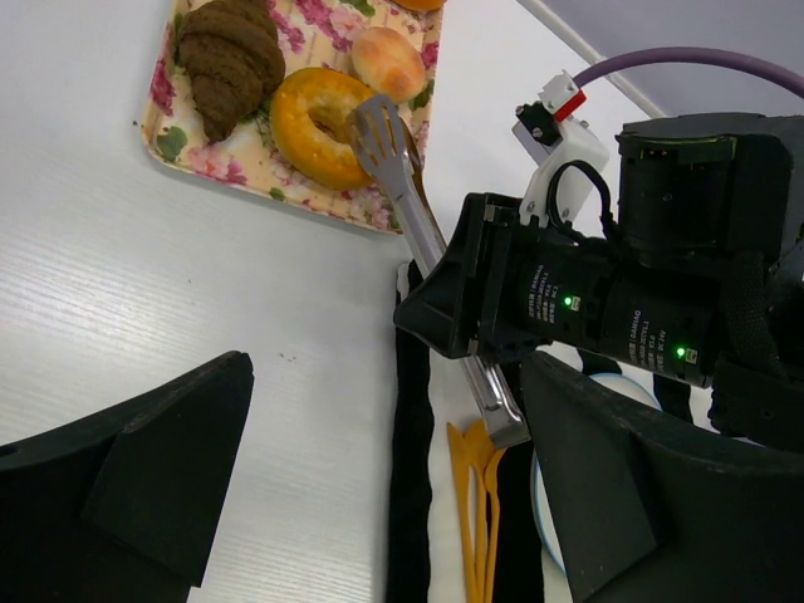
[request] Do you know how wide the bread seen at (386, 62) is? Report lengths in cm.
[reply] Looks like 6.6 centimetres.
[request] Let me know the depth of the bread seen at (386, 62). Report lengths in cm.
[reply] Somewhere near 39.3 centimetres.
[request] In this picture, how far from the camera is the floral tray seen at (317, 28)? Report lengths in cm.
[reply] It's about 40.6 centimetres away.
